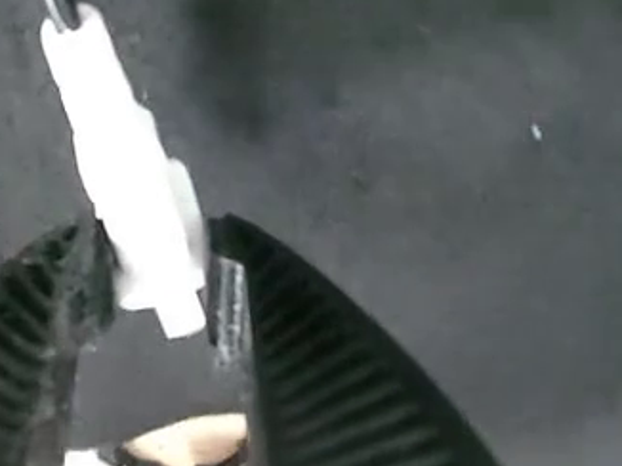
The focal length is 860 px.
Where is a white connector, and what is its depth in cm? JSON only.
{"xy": [144, 193], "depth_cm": 11.9}
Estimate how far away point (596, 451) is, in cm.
22.0
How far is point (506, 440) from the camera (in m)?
0.218
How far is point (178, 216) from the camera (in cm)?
12.4
